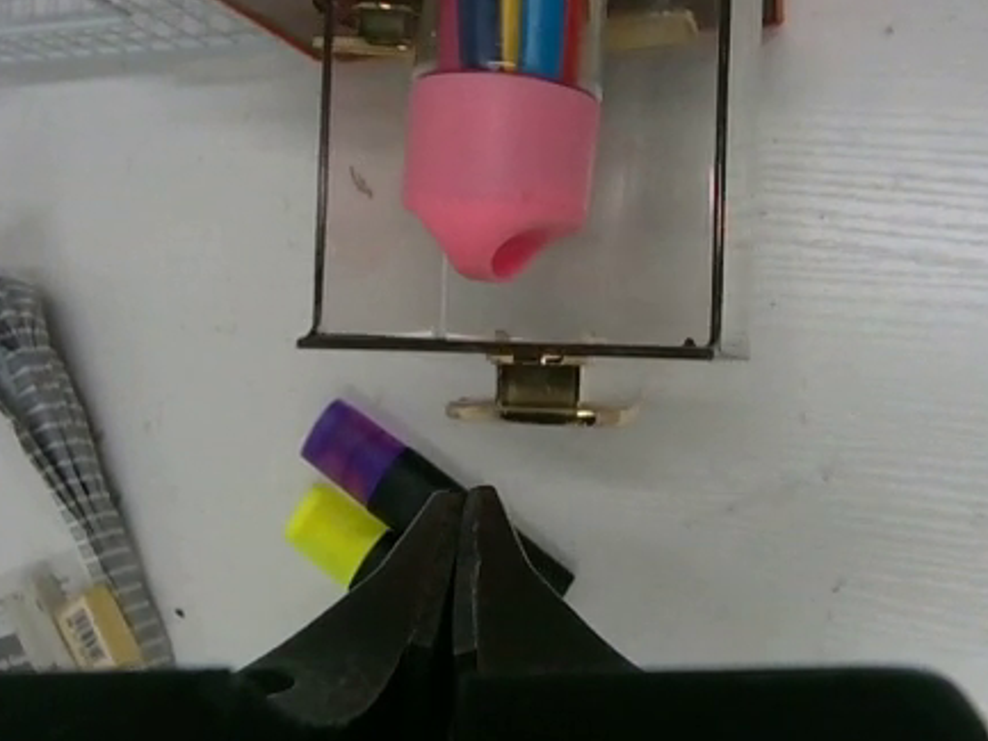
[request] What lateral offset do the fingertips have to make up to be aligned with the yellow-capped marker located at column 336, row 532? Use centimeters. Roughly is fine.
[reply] left 5 cm
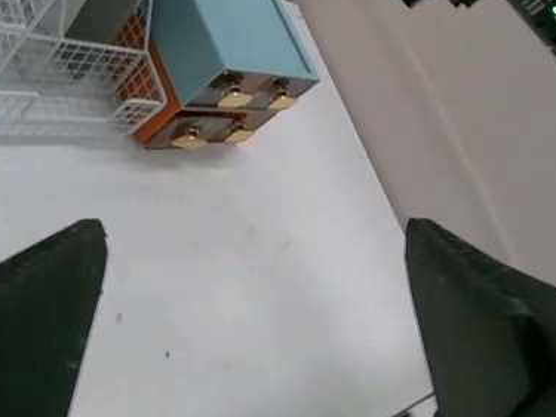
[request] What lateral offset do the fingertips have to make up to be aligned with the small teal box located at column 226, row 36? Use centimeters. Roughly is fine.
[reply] left 4 cm
